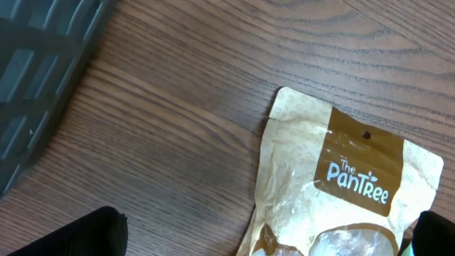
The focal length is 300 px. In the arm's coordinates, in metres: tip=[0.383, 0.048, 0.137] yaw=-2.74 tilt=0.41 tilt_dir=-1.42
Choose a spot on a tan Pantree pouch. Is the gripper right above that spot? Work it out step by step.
Tan Pantree pouch: pixel (348, 178)
Where the gripper would land: (244, 150)
Gap right in the image: about 0.072 m
Gap up in the image: about -0.015 m
Image right, in the arm's axes = (cos(yaw), sin(yaw)) = (cos(-2.74), sin(-2.74)) = (-0.920, -0.391)
Image up, in the arm's axes = (-sin(yaw), cos(yaw)) = (0.391, -0.920)
Move = gap right * image right + gap up * image up = 0.072 * (-0.920, -0.391) + (-0.015) * (0.391, -0.920) = (-0.072, -0.014) m
Goal = tip + move = (0.383, 0.048) + (-0.072, -0.014) = (0.311, 0.034) m
Distance to move = sqrt((-0.072)^2 + (-0.014)^2) = 0.073 m
Lined up (within 0.02 m)? 0.073 >= 0.02, so no
